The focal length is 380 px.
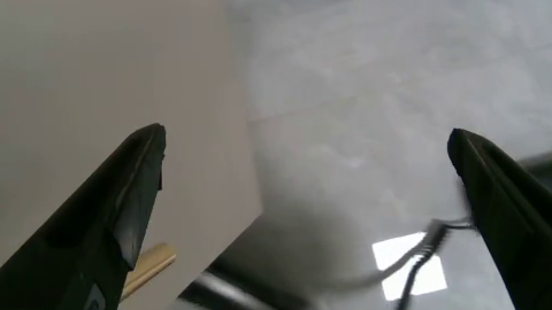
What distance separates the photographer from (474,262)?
0.713m

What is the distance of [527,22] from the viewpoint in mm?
714

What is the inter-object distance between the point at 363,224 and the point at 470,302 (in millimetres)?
250

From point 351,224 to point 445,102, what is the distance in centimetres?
29.7

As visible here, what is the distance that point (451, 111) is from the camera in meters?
0.711

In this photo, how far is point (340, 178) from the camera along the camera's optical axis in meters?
0.733

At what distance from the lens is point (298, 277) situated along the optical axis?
2.531 ft

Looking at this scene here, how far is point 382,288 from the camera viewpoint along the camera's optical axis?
0.757 metres

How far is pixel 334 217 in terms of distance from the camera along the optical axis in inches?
29.36

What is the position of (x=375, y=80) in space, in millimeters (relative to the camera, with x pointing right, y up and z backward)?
(193, 145, -728)

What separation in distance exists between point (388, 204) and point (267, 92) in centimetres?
32.5

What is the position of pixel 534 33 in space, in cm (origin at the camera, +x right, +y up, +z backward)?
(49.7, 23.4, -70.9)

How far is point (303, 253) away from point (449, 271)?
11.15 inches

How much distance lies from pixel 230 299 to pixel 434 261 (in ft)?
1.381

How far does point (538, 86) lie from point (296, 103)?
0.461 metres

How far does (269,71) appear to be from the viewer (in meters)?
0.748

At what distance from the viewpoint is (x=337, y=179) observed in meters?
0.733

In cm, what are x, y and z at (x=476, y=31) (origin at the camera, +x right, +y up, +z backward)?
(39.1, 24.2, -72.2)
